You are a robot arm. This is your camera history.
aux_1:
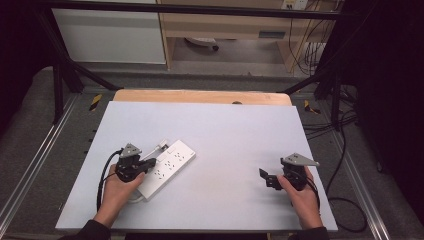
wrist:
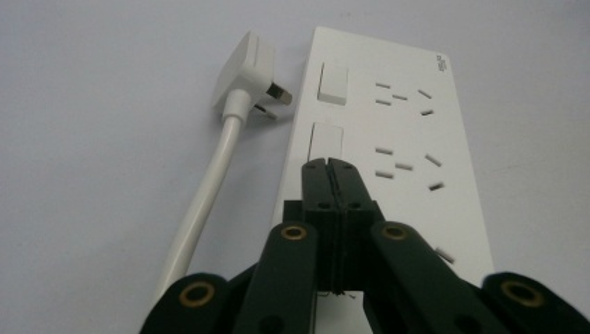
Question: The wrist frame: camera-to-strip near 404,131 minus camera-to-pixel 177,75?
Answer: -1.3 inches

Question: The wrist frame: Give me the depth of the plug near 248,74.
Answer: 5.4 inches

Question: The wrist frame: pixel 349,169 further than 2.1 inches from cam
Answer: yep

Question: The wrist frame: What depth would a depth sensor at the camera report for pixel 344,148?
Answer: 5.3 inches

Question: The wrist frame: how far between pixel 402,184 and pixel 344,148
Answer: 1.2 inches

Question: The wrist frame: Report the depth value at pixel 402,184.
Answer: 5.0 inches

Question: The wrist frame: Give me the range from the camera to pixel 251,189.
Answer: 5.7 inches

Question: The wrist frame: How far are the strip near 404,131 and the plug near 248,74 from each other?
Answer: 3.1 inches

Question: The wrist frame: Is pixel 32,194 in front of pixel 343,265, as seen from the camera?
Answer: nope

